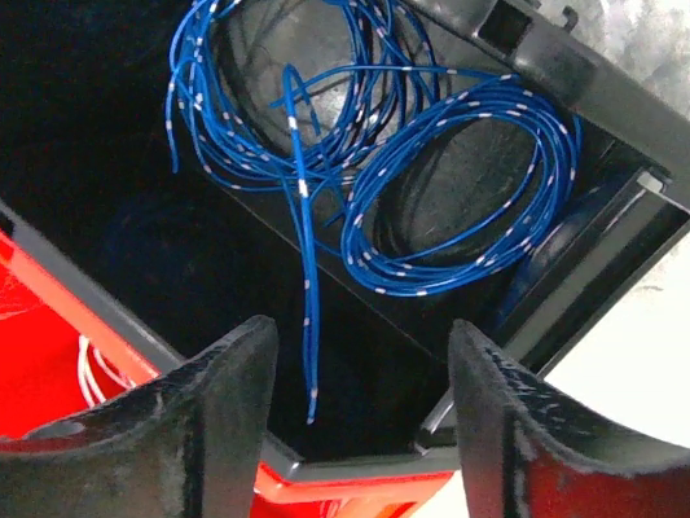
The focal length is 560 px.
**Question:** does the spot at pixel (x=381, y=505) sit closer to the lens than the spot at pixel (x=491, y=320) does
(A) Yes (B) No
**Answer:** B

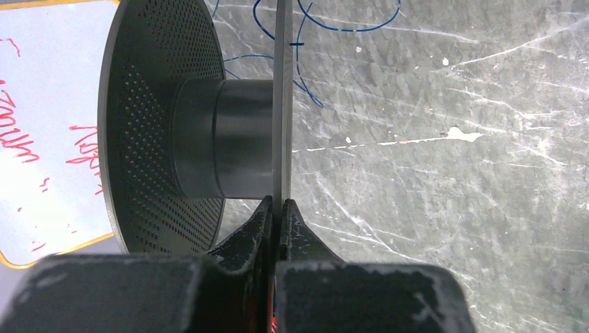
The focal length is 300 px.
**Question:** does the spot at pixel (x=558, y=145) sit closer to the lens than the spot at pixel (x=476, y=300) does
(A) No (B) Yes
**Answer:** B

